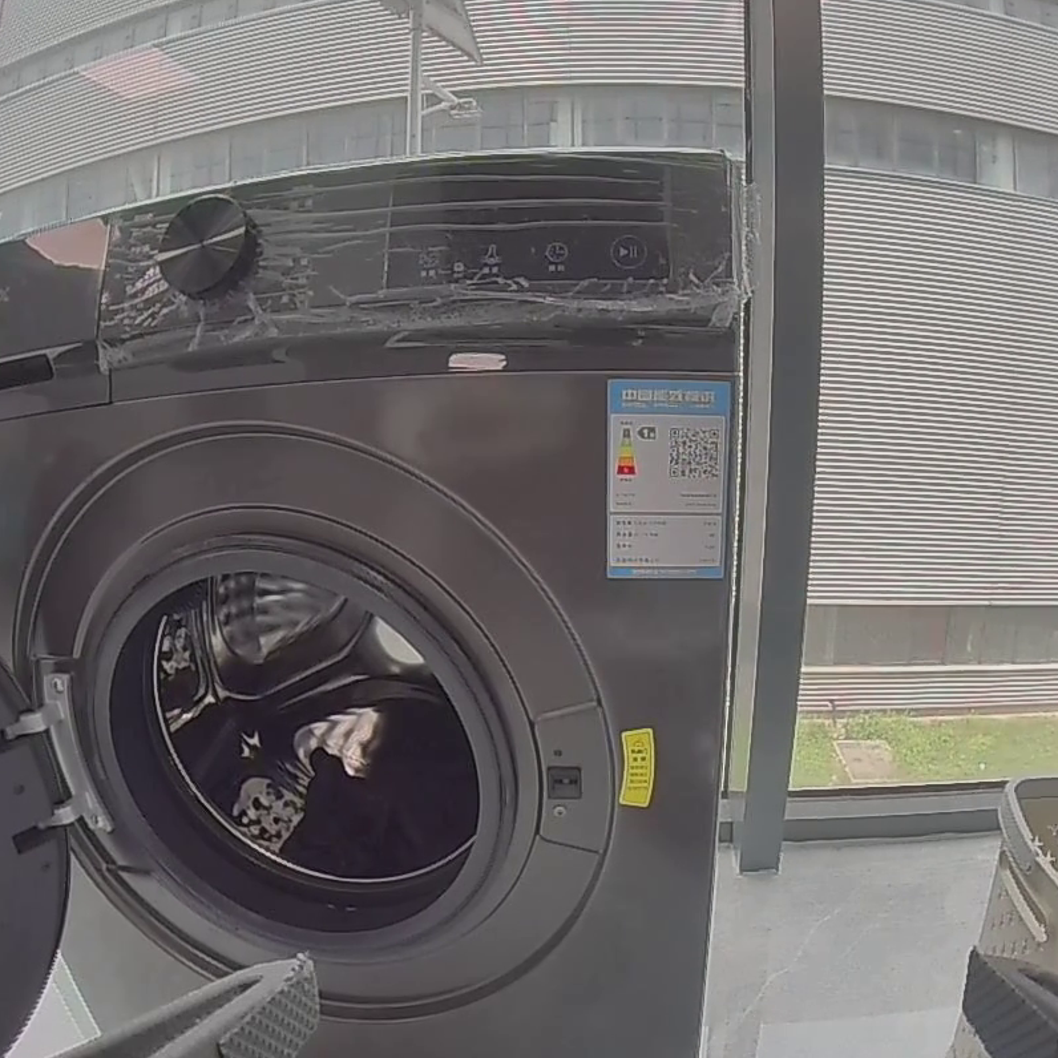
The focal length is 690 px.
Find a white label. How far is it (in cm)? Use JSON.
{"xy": [666, 427], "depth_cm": 36.8}
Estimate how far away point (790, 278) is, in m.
0.815
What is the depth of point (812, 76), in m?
0.733
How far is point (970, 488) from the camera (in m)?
1.021
